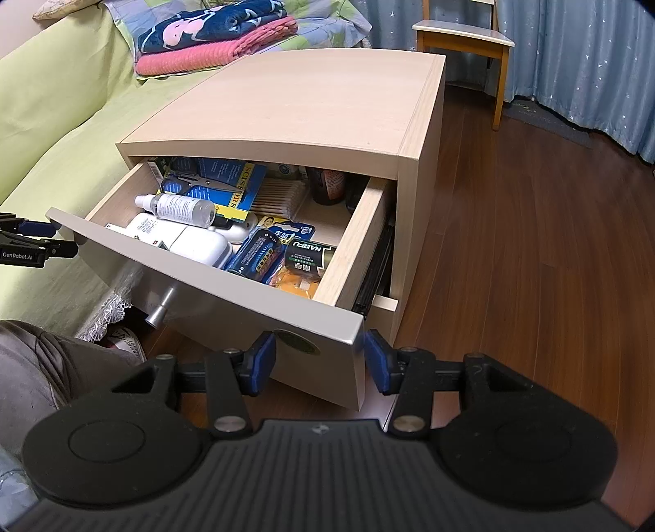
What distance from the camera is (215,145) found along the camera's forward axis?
26.1cm

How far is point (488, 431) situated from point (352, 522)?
0.033 meters

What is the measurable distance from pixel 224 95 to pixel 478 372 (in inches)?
15.60

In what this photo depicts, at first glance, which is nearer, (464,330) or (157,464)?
(157,464)

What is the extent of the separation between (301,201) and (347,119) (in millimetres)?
118

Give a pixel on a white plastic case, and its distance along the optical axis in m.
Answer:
(184, 240), 0.276 m

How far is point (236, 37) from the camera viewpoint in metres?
0.635

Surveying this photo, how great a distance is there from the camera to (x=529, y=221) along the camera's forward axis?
0.747m

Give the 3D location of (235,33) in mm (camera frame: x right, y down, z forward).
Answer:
(-232, -614, 624)

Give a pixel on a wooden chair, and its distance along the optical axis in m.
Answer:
(462, 41), 0.761 m

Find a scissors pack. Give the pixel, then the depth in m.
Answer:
[221, 184], 0.312 m

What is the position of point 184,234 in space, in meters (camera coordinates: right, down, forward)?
(-0.136, -0.029, 0.280)

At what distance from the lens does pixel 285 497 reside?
0.120 feet

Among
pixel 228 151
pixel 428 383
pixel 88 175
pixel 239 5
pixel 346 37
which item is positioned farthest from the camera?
pixel 346 37

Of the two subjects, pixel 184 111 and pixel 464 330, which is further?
pixel 464 330

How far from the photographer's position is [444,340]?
58.9cm

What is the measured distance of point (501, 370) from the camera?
7.5cm

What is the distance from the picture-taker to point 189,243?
0.274m

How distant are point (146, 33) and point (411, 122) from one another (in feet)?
3.690

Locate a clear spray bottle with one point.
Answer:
(179,208)

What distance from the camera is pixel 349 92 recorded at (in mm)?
282
